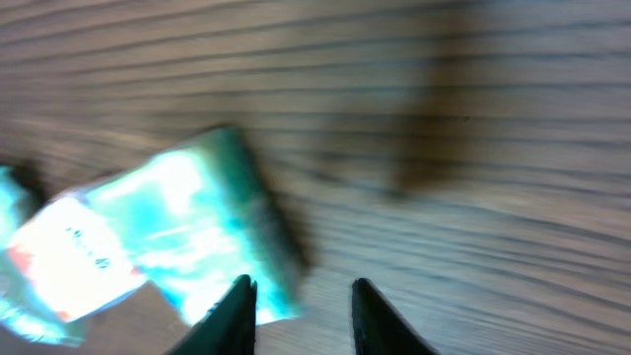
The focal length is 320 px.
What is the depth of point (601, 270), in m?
0.10
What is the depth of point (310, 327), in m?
0.15
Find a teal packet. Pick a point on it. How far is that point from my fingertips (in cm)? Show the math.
Where the fingertips would meet: at (311, 293), depth: about 9.5 cm
Teal packet: at (187, 208), depth: about 10.8 cm
Forward = object depth - fingertip depth = 10.8 - 9.5 = 1.3 cm
Right of the fingertips: about -4.2 cm
Down from the fingertips: about -2.4 cm
Distance = sqrt(forward^2 + right^2 + down^2) = sqrt(1.3^2 + (-4.2)^2 + (-2.4)^2) = 5.0 cm
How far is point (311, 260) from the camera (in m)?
0.14
